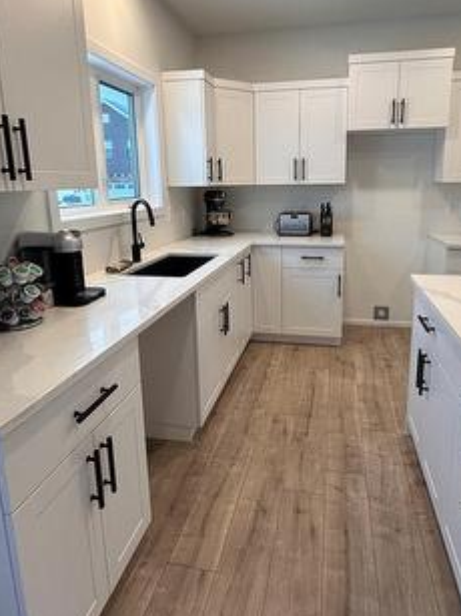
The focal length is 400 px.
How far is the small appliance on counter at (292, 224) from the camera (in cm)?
360.5
